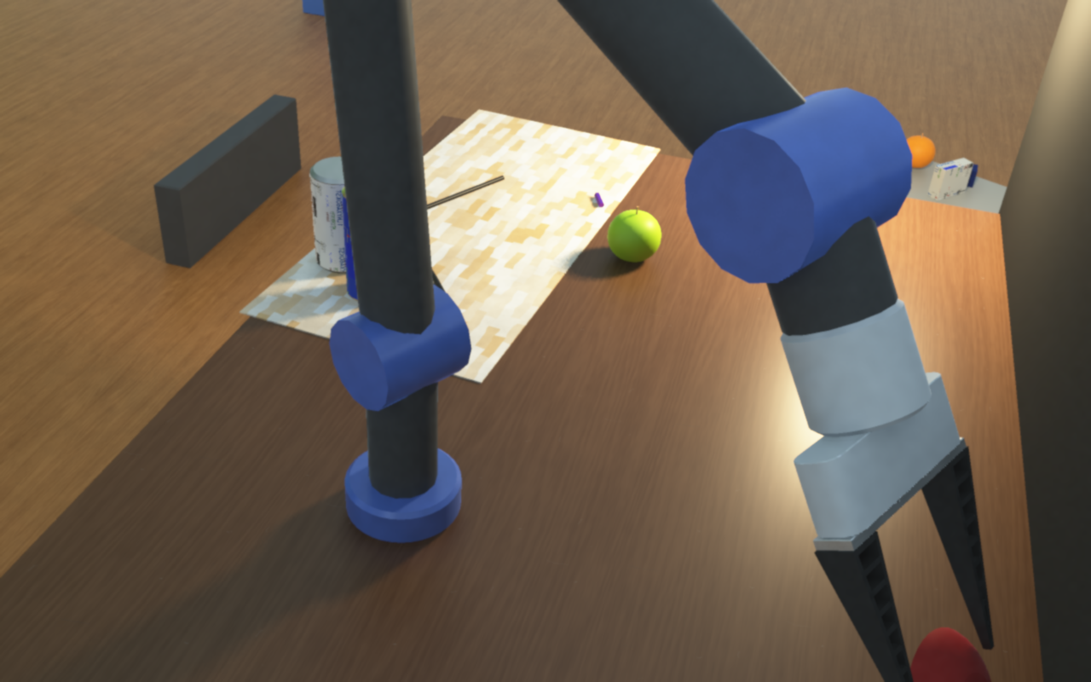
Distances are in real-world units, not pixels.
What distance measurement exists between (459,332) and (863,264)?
0.42 m

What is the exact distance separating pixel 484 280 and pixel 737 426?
364mm

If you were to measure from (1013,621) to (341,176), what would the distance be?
80.9 centimetres

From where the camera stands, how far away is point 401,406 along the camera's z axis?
2.946ft

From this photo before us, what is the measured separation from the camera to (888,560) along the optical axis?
97.6 cm

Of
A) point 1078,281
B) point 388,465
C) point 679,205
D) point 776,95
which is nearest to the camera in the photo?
point 776,95

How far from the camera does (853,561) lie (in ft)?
1.75

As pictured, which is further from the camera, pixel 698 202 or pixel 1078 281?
pixel 1078 281

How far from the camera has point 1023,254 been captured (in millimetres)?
1316

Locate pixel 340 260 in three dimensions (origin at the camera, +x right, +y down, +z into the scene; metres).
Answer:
(-0.238, -0.093, 1.295)

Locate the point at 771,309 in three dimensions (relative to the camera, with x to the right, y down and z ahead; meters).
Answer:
(0.264, -0.036, 1.301)

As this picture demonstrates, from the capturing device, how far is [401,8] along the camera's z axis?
2.459 ft

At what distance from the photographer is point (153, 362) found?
2.42 meters

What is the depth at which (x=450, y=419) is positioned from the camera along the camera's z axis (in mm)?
1101

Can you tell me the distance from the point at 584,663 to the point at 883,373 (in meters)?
0.42

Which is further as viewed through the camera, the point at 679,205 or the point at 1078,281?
the point at 679,205

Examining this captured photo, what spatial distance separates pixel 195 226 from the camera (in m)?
2.72

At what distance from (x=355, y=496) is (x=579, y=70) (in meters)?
3.23

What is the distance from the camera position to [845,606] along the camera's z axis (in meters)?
0.55

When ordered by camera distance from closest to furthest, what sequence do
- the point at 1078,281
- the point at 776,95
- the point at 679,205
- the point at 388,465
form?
the point at 776,95
the point at 388,465
the point at 1078,281
the point at 679,205

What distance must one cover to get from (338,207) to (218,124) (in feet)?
7.78

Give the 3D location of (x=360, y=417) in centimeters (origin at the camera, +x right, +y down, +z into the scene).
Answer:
(-18.1, 7.5, 109.6)
